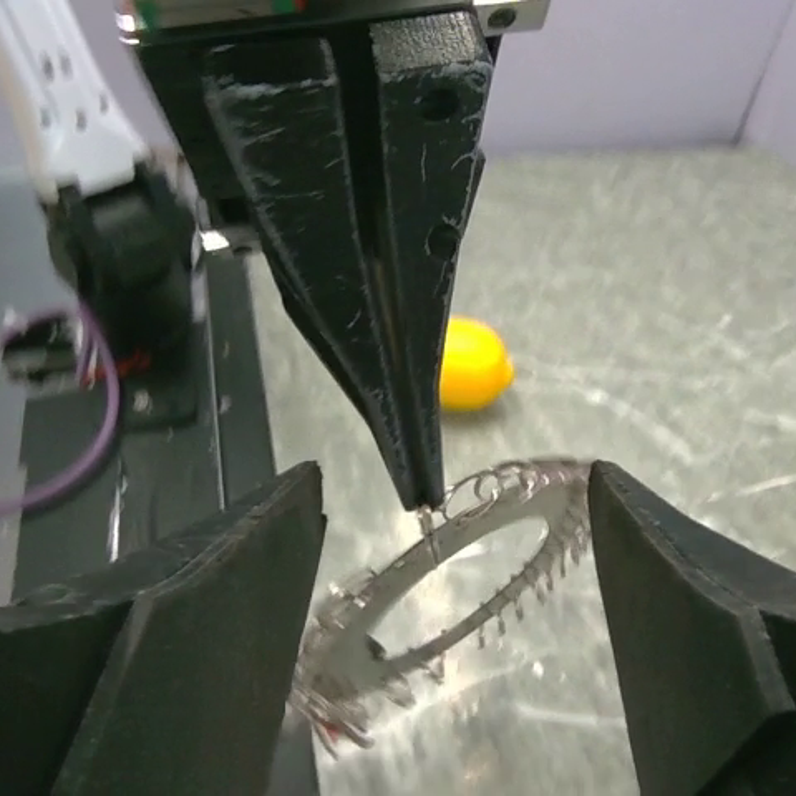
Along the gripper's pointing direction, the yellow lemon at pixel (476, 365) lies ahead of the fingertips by 245 millimeters.
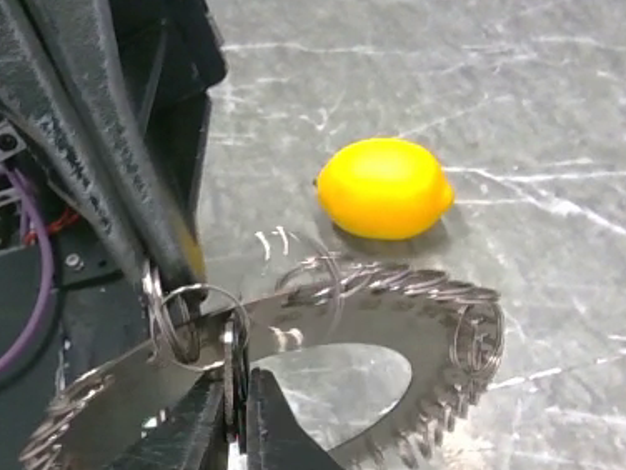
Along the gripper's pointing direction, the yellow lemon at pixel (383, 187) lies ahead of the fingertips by 243 millimeters.
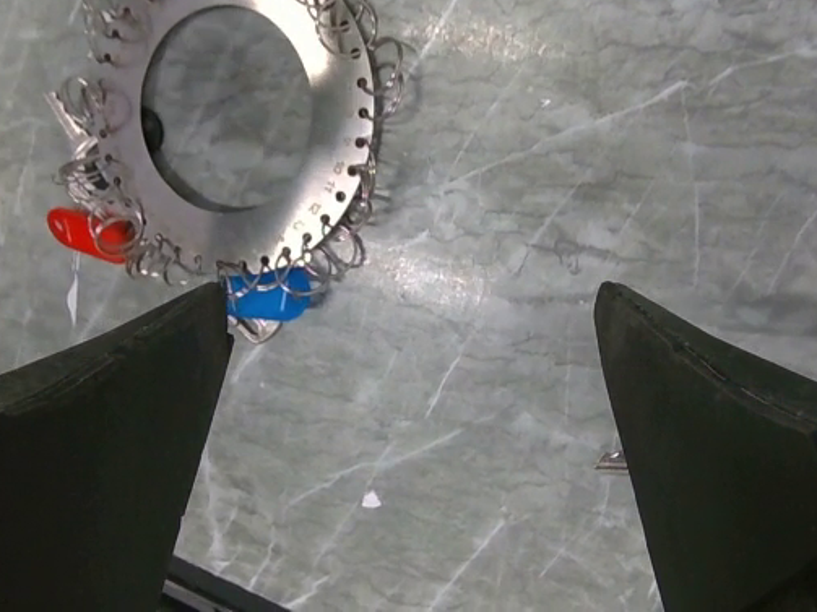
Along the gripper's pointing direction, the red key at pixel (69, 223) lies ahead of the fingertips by 109 millimeters.
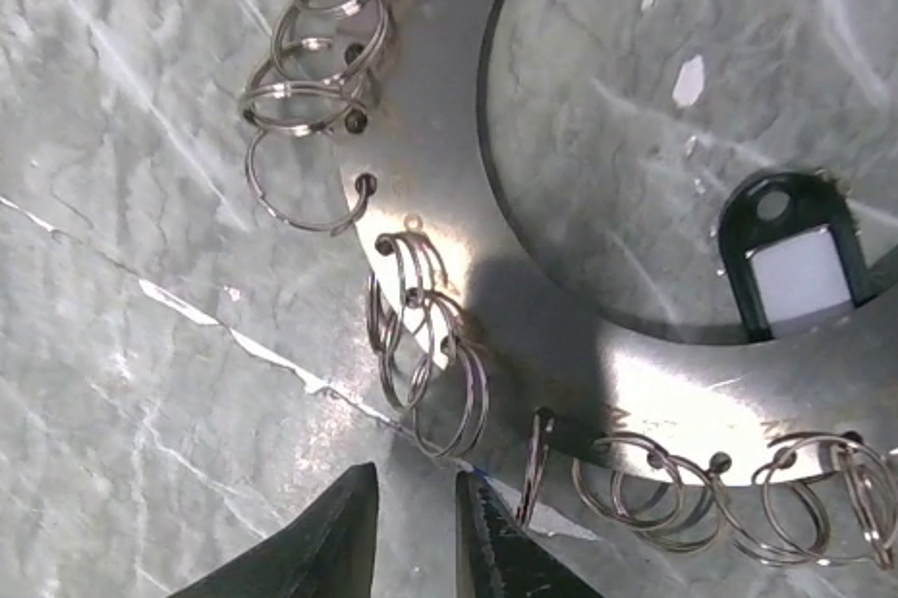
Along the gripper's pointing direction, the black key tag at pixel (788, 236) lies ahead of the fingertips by 26 millimeters.
